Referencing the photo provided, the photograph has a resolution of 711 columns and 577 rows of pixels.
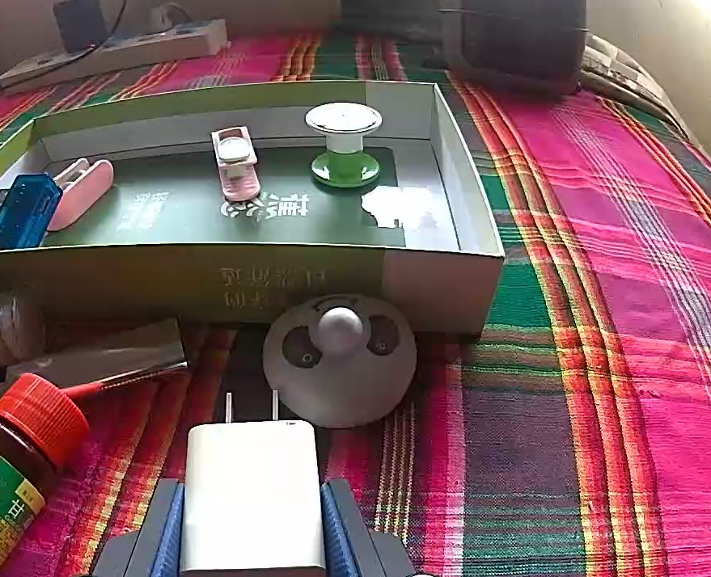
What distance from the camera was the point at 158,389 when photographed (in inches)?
5.85

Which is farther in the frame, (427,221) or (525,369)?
(427,221)

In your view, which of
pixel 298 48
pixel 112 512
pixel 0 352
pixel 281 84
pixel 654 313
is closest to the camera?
pixel 112 512

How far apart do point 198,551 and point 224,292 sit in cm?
8.7

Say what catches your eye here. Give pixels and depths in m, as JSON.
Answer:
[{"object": "white charger", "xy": [253, 507], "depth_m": 0.102}]

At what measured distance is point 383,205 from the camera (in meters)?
0.225

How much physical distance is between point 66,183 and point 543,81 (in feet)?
1.159

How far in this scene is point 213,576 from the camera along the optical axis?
0.090 m

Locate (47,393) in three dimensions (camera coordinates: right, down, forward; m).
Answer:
(-0.084, 0.027, 0.115)

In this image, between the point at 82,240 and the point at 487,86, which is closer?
the point at 82,240

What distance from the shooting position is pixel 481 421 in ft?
0.478

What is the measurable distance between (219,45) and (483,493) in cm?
48.7

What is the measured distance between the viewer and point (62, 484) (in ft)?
0.393

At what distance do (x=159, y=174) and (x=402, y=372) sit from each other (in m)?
0.179

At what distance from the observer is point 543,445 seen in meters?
0.140

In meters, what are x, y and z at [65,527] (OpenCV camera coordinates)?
(-0.080, 0.066, 0.110)

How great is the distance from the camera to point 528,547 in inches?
4.56

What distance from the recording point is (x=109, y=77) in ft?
1.402
